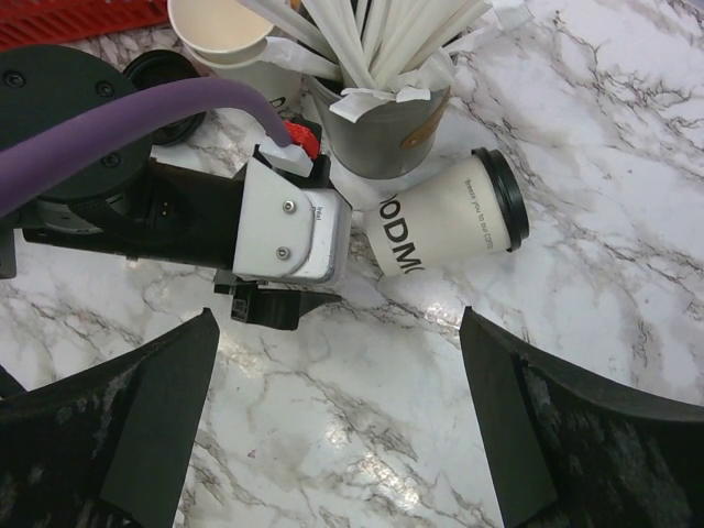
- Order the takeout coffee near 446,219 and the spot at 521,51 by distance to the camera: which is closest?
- The takeout coffee near 446,219 sits closer.
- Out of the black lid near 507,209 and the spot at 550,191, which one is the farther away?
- That would be the spot at 550,191.
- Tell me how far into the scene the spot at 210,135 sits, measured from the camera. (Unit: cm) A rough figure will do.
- It's about 44 cm away.
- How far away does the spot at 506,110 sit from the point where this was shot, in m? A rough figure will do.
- The depth is 0.41 m.
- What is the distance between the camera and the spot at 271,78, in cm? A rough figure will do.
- I'd estimate 36 cm.
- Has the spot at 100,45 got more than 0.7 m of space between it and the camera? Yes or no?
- no
